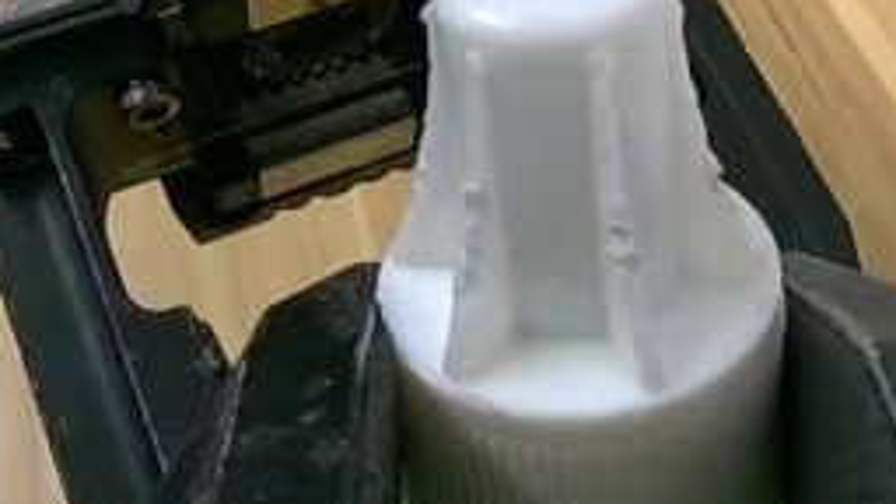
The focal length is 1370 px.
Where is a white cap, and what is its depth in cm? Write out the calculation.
Position in the image: (579, 285)
Edge pixels: (383, 271), (778, 271)
Size in the image = 778 − 383 = 395 px
Real size ≈ 2.5 cm
Depth = focal length × real size / size in the image = 1370 × 2.5 / 395 = 8.7 cm
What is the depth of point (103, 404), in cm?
11.6
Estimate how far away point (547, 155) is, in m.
0.08
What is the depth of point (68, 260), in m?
0.12
